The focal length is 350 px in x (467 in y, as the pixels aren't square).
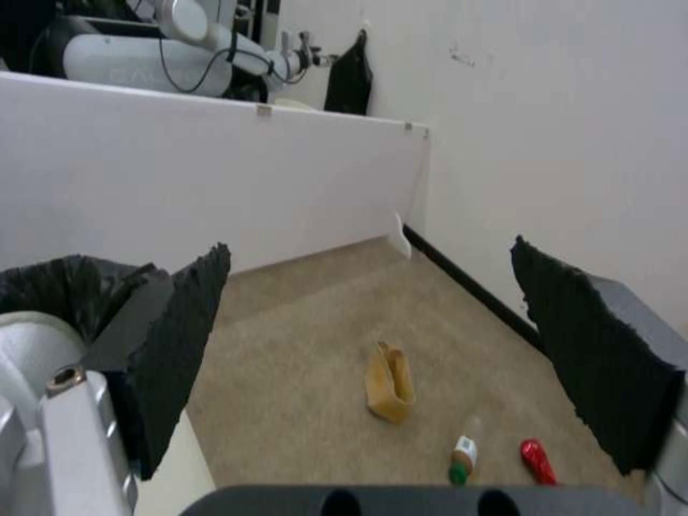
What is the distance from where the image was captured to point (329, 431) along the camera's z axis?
2.655 ft

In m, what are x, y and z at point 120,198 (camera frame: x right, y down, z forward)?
(-0.500, -0.099, 0.772)

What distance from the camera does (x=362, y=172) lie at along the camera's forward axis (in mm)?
1324

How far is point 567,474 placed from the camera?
0.929 m

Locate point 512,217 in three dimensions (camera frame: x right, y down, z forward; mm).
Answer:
(650, -117, 1345)

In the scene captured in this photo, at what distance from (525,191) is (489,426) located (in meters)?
0.689

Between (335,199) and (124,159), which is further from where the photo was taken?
(335,199)

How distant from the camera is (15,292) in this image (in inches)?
11.71

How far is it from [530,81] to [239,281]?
3.781ft

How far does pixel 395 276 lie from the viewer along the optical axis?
4.624ft

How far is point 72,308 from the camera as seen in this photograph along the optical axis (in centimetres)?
30.7

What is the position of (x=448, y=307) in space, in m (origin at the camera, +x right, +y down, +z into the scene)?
(0.406, 0.144, 1.358)

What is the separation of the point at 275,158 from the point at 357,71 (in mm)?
920

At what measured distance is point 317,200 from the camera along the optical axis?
3.961 feet

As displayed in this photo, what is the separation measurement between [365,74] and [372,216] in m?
0.615

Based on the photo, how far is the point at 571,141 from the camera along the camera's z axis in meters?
1.185

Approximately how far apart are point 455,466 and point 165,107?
89.8 cm

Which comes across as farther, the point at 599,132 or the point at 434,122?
the point at 434,122

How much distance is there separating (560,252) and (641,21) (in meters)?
0.566

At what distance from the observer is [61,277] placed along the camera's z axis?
30.6cm

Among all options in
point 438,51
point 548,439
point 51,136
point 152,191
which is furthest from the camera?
point 438,51

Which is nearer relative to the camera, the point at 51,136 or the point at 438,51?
the point at 51,136

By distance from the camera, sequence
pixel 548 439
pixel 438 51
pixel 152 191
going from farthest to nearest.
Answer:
pixel 438 51
pixel 548 439
pixel 152 191
